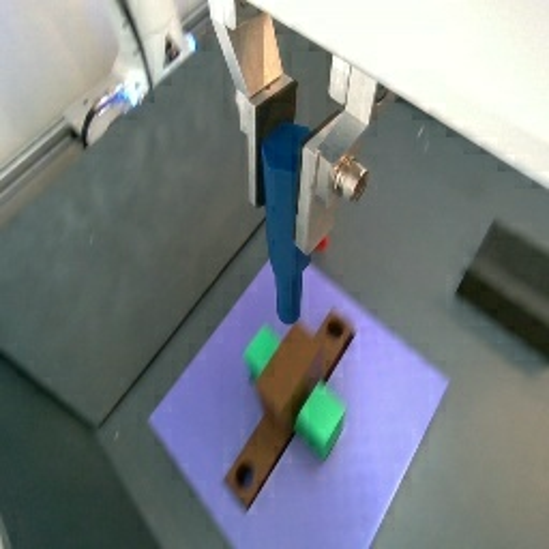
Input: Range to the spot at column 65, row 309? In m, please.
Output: I'd estimate 0.402 m.
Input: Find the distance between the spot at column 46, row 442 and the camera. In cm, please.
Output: 34.7 cm, roughly.
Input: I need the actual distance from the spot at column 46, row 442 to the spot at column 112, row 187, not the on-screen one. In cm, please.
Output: That's roughly 23.1 cm.
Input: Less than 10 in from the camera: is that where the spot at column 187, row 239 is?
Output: No.
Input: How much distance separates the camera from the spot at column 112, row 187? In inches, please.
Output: Maybe 16.7 in.
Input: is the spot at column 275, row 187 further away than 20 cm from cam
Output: No.
